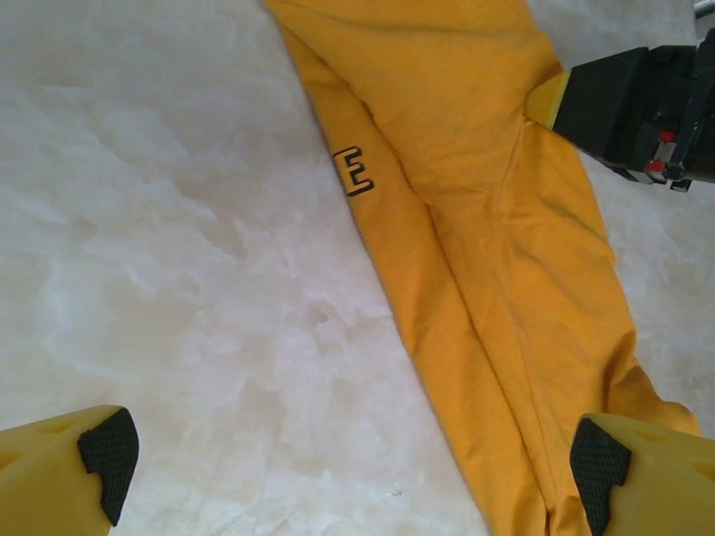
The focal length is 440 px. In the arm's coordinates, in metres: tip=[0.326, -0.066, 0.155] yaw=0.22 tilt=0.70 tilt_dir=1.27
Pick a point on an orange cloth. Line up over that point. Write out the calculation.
Orange cloth: pixel (473, 203)
Where the gripper would land: (244, 374)
Gap right in the image ≈ 0.129 m
Gap up in the image ≈ 0.100 m
Image right, in the arm's axes = (cos(yaw), sin(yaw)) = (cos(0.22), sin(0.22)) = (0.976, 0.218)
Image up, in the arm's axes = (-sin(yaw), cos(yaw)) = (-0.218, 0.976)
Move = gap right × image right + gap up × image up = 0.129 × (0.976, 0.218) + 0.100 × (-0.218, 0.976) = (0.104, 0.126) m
New position = tip + move = (0.326, -0.066) + (0.104, 0.126) = (0.430, 0.060) m
Length of the move = √(0.104² + 0.126²) = 0.163 m
Lined up before the move (within 0.02 m)? 0.163 ≥ 0.02, so no
